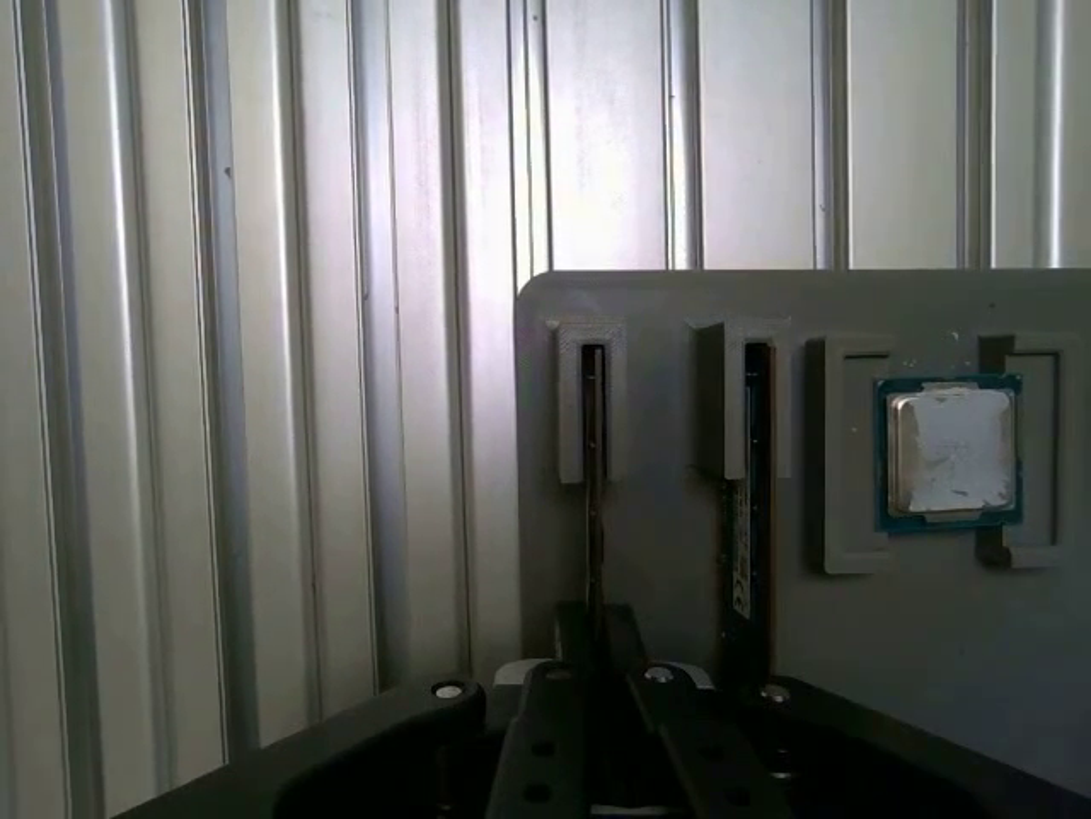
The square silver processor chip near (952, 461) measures 3.1 centimetres across.
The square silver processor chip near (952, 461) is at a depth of 15.9 centimetres.
